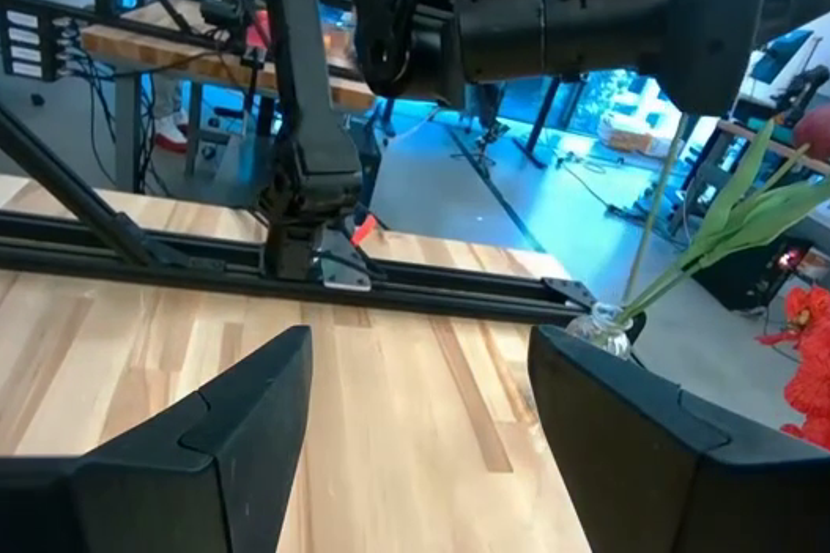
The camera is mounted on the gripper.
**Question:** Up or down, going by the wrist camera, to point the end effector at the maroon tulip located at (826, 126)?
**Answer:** Up

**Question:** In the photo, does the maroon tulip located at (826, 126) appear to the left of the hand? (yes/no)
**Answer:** No

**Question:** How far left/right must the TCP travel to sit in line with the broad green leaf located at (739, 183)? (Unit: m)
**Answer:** Right 0.251 m

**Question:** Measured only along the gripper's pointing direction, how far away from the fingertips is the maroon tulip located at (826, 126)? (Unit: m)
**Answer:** Approximately 0.270 m

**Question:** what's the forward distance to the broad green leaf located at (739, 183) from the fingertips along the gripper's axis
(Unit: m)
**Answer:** Approximately 0.275 m

